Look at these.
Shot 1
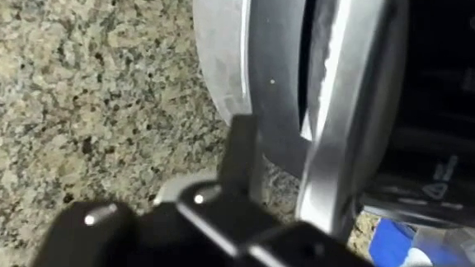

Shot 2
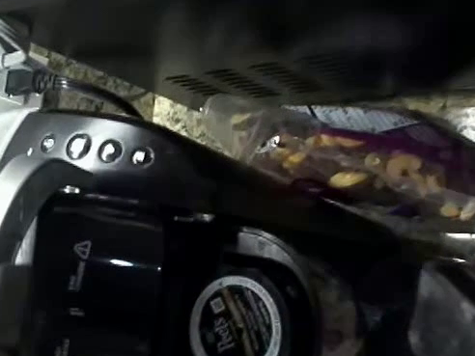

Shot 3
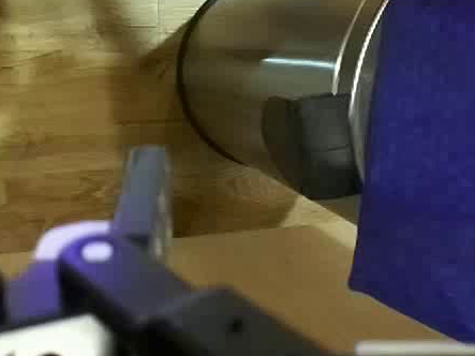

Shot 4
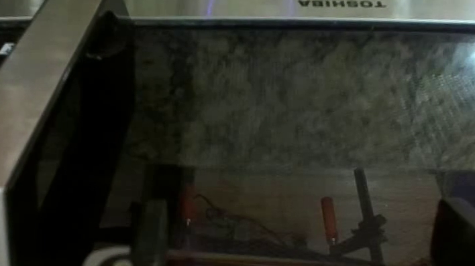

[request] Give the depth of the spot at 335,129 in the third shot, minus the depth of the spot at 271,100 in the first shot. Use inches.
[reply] 10 inches
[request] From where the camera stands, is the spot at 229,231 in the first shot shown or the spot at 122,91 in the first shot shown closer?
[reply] The spot at 229,231 in the first shot shown
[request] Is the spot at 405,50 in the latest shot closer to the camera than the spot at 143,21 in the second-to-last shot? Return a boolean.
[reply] True
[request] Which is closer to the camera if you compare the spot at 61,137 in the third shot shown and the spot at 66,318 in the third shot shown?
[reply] The spot at 66,318 in the third shot shown
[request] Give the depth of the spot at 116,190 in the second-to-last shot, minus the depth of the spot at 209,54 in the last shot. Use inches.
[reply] 36 inches
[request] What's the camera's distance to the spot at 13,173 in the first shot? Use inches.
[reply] Approximately 17 inches
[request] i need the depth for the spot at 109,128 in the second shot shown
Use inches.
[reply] Approximately 15 inches
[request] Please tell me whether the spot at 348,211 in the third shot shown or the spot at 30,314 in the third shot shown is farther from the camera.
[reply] The spot at 348,211 in the third shot shown
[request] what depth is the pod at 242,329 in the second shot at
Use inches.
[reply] Approximately 13 inches
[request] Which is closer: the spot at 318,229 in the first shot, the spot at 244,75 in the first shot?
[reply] The spot at 318,229 in the first shot
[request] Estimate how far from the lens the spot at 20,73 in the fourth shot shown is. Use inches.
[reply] Approximately 7 inches
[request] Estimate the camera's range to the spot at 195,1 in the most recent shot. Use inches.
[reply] Approximately 12 inches
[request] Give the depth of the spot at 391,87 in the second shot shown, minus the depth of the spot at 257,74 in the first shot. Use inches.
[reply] 10 inches
